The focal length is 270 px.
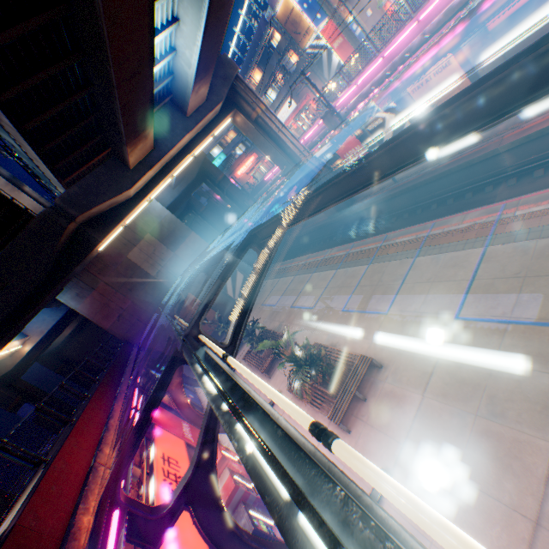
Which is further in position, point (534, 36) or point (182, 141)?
point (182, 141)

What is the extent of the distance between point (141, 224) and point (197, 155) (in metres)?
12.0

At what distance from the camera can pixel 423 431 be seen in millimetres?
7656

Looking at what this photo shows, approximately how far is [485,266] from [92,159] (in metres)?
19.9

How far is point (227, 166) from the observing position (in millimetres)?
54844

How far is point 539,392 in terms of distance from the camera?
6289 millimetres

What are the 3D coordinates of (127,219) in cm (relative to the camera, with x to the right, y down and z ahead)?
(-993, -374, 1853)

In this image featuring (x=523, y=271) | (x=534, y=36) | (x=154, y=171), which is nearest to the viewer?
(x=523, y=271)

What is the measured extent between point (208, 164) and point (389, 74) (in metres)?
23.7

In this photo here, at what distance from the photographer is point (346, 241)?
77.2 feet

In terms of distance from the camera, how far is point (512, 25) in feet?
39.7

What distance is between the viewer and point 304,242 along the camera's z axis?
32.2 meters

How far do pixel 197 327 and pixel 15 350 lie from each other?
2934 cm

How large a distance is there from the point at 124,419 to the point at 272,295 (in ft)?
57.3

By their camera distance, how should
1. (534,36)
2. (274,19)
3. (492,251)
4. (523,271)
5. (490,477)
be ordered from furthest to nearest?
(274,19) > (534,36) > (492,251) > (523,271) > (490,477)

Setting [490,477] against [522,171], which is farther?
[522,171]

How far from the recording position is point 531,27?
38.9 ft

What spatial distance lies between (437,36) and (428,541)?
63.6 ft

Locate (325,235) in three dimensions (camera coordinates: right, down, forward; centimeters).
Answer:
(531, -406, 2855)

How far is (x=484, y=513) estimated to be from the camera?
18.7 feet

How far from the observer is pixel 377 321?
12.0 metres

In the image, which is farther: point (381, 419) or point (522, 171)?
point (522, 171)

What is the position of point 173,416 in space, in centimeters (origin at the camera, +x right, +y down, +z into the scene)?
(-520, 733, 1416)
